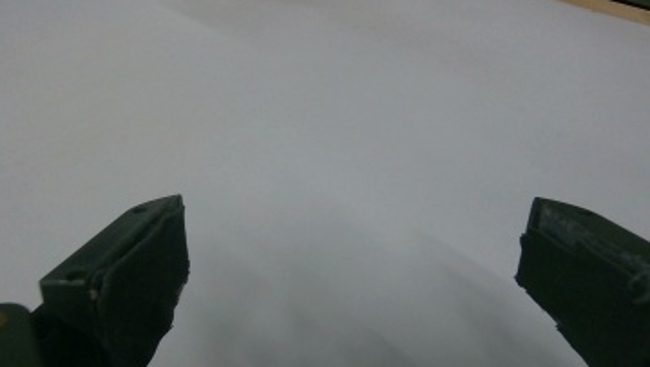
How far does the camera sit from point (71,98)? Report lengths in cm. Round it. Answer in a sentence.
That's 21 centimetres.
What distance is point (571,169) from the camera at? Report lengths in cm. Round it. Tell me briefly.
19 centimetres, roughly.
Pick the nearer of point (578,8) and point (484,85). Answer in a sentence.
That would be point (484,85).
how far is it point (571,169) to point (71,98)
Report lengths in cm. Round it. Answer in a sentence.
The distance is about 25 centimetres.
